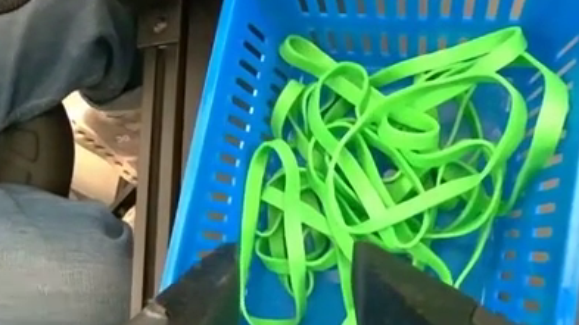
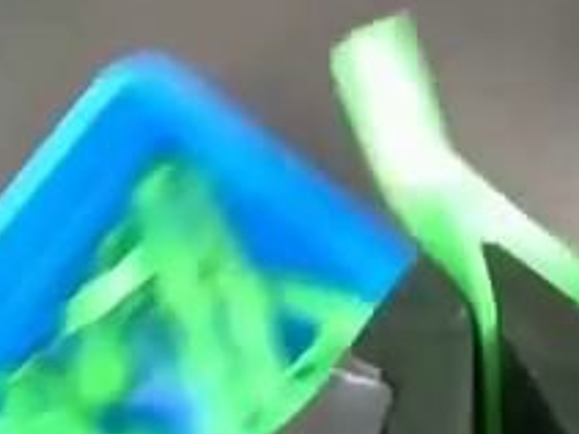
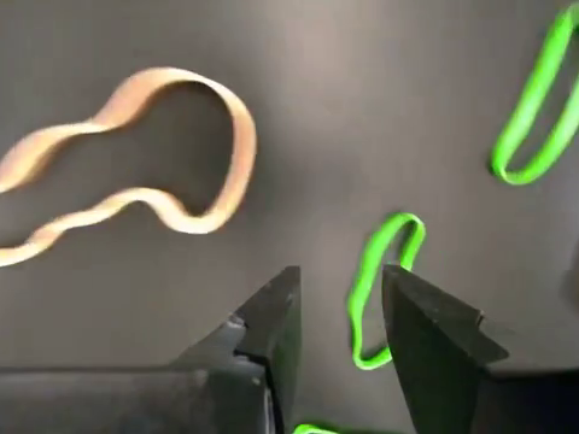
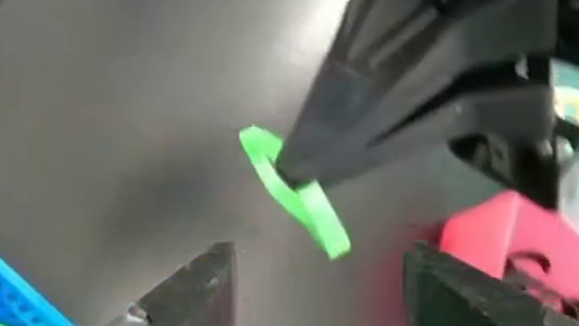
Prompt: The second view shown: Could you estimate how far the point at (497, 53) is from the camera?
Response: I'd estimate 21.4cm.

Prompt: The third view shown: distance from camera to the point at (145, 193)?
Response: Depth: 15.6cm.

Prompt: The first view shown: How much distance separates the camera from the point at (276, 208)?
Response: Depth: 18.9cm.

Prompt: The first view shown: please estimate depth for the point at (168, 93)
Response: Estimated at 23.2cm.

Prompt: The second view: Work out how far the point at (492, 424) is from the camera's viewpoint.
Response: I'd estimate 8.5cm.

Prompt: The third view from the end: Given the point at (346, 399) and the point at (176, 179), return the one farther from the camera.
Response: The point at (176, 179) sits farther back.

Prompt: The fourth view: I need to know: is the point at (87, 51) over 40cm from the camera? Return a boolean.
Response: False

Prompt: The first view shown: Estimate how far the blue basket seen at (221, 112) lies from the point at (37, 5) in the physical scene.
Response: Somewhere around 39.3cm.

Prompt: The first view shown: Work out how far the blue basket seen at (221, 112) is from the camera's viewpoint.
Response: The camera is 16.7cm from the blue basket seen at (221, 112).

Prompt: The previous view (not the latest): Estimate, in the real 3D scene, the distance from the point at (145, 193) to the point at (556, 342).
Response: Best guess: 22.5cm.

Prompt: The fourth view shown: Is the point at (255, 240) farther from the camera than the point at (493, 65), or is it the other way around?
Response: That's the point at (255, 240).

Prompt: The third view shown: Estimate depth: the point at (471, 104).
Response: The depth is 16.9cm.

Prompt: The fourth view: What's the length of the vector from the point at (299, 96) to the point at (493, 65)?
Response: That's roughly 21.2cm.

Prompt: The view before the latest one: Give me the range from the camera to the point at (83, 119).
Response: The camera is 15.0cm from the point at (83, 119).

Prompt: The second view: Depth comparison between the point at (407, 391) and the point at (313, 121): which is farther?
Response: The point at (313, 121) is the more distant one.

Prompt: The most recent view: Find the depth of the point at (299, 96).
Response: Its depth is about 35.9cm.

